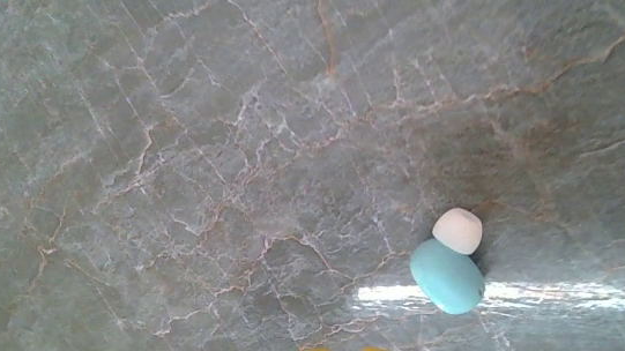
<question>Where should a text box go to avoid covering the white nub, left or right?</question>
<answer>left</answer>
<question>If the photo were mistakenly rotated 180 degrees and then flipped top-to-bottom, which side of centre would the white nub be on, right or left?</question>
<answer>left</answer>
